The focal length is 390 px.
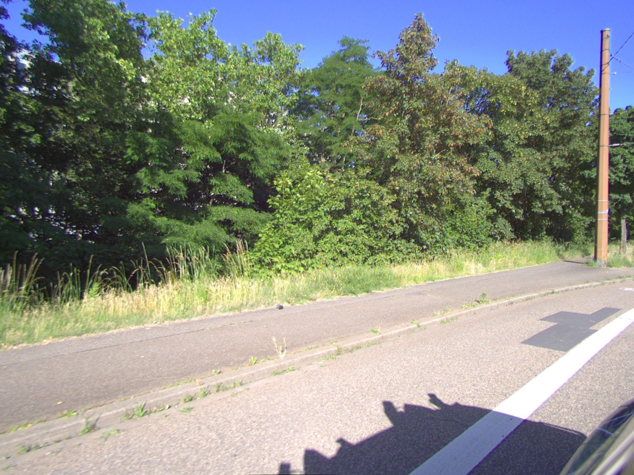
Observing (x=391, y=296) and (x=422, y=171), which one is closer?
(x=391, y=296)

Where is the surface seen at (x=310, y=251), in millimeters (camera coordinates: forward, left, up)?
(12481, 210, -425)

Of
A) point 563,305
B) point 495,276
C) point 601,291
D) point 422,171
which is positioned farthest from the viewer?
point 422,171

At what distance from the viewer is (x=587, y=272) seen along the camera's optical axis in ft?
52.7

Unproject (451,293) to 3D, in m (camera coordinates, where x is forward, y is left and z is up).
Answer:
(9.92, -3.29, -1.32)

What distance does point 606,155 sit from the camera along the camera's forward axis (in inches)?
814

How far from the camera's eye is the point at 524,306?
28.9 ft

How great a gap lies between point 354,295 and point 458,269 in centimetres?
664

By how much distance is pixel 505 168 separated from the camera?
22.6 meters

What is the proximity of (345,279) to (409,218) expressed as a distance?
6.79 metres

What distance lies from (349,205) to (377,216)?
3.26ft

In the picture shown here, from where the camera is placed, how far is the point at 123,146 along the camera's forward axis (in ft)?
58.9

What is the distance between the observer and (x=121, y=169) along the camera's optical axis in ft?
64.8

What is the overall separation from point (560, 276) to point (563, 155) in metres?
12.0

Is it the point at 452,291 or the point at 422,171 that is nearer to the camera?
the point at 452,291

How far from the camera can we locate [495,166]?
72.1ft

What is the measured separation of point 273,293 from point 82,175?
13.9m

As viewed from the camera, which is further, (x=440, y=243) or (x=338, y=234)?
(x=440, y=243)

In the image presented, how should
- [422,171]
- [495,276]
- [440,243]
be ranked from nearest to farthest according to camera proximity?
[495,276]
[422,171]
[440,243]

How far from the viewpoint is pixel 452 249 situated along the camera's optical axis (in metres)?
17.3

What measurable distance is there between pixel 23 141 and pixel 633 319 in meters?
19.2

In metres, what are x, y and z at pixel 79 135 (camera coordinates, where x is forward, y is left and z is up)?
(15.87, 9.98, 4.12)

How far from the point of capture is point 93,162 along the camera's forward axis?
66.6 feet
